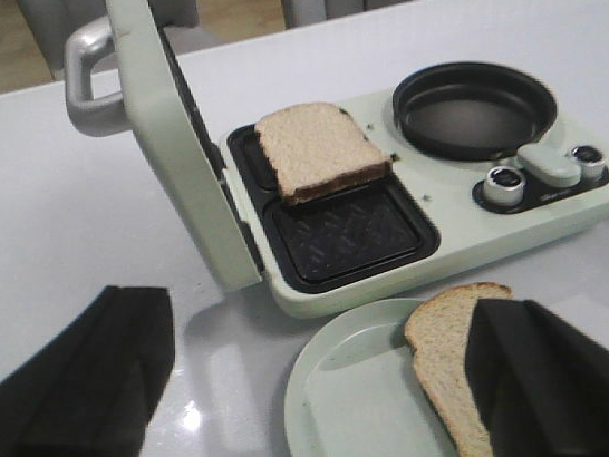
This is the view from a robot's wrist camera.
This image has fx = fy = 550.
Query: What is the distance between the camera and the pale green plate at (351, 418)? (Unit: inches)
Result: 16.0 inches
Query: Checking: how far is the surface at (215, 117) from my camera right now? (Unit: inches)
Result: 28.3 inches
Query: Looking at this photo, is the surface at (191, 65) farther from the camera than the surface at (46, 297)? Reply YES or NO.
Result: YES
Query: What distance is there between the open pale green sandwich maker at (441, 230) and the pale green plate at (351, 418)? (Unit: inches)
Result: 6.6 inches
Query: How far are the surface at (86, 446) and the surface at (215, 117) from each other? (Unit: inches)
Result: 26.7 inches
